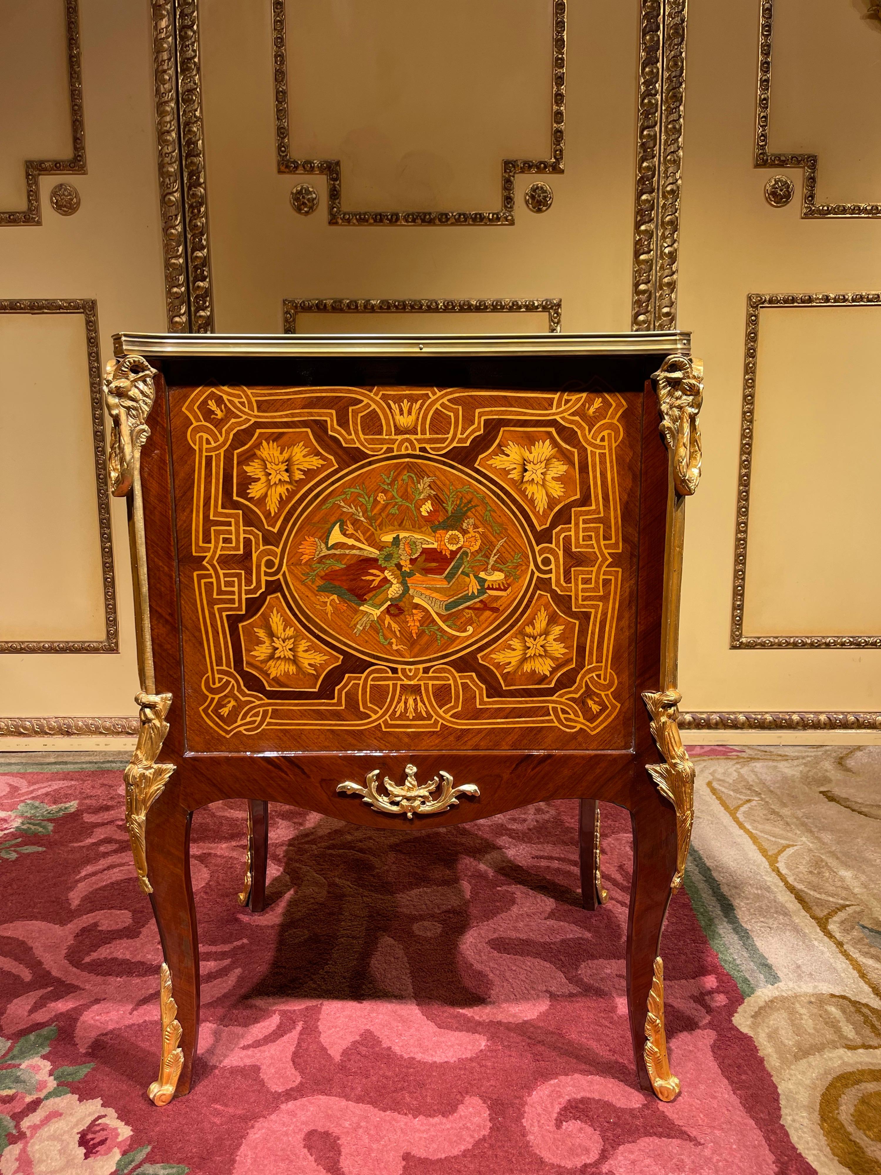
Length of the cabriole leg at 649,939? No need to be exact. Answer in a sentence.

That's around 0.31 m.

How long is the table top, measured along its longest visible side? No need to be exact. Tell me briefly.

0.52 m end to end.

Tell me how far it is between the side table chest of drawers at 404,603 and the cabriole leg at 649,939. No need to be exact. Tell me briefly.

Around 0.43 m, point to point.

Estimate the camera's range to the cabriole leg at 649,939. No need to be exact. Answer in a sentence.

The depth is 1.05 m.

